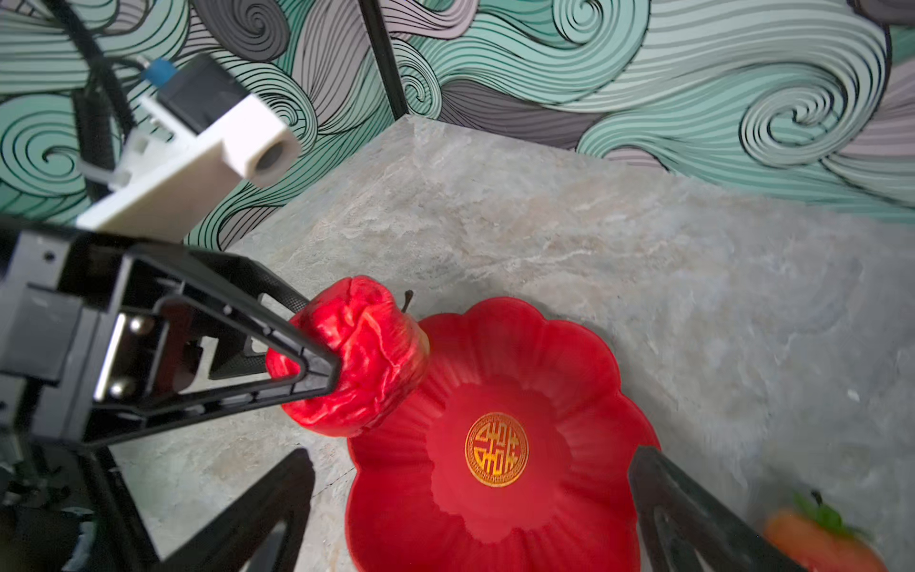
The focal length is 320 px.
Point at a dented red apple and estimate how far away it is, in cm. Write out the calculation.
Position in the image: (366, 356)
Edges: (300, 310), (390, 411)
Size in the image = √((390 − 300)² + (411 − 310)²) = 135 px
Physical size ≈ 6.3 cm
Depth = focal length × physical size / size in the image = 320 × 6.3 / 135 = 14.9 cm
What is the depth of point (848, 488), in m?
0.252
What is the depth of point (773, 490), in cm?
25.8
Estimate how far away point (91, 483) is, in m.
0.338
